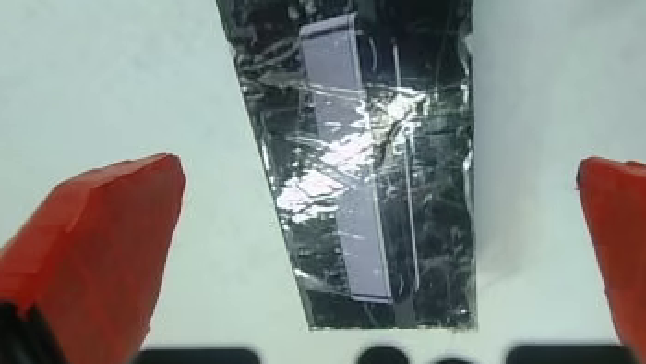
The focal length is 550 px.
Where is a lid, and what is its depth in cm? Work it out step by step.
Location: (360, 167)
Endpoints: (252, 124), (473, 120)
Apparent size = sqrt((473 - 252)^2 + (124 - 120)^2) = 221 px
Physical size: about 5.9 cm
Distance from the camera = focal length * physical size / apparent size = 550 * 5.9 / 221 = 14.7 cm
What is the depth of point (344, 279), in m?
0.18
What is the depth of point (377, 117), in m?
0.14
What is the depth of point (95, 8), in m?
0.16
